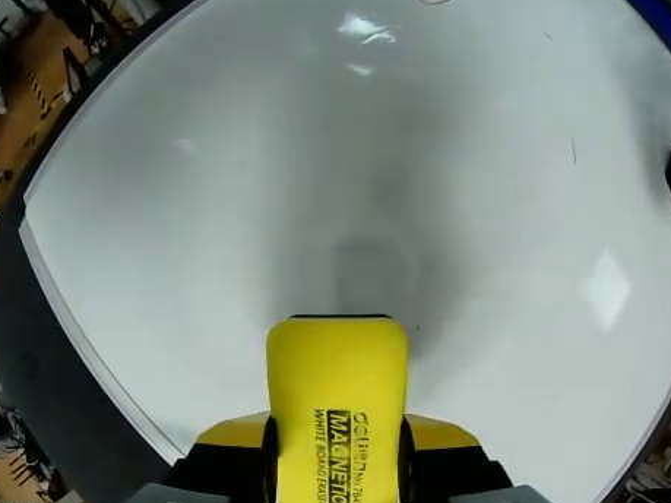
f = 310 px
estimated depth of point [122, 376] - 15 centimetres.
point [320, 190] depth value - 16 centimetres.
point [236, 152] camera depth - 17 centimetres.
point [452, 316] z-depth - 15 centimetres.
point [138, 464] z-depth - 15 centimetres.
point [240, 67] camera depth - 17 centimetres.
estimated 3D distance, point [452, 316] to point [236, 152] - 15 centimetres.
